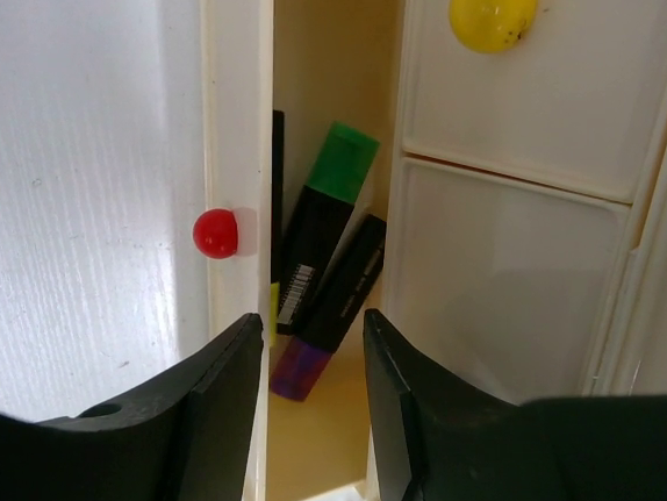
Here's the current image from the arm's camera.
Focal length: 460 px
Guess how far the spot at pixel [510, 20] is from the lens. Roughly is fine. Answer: Looks like 4 in.
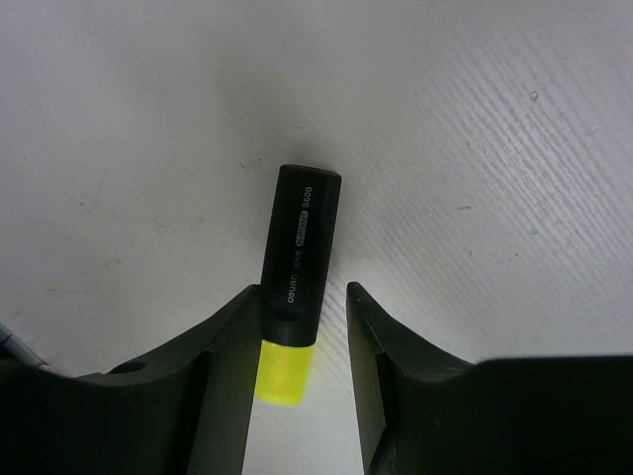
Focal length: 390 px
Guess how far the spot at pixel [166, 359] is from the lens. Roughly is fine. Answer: Looks like 3 in.
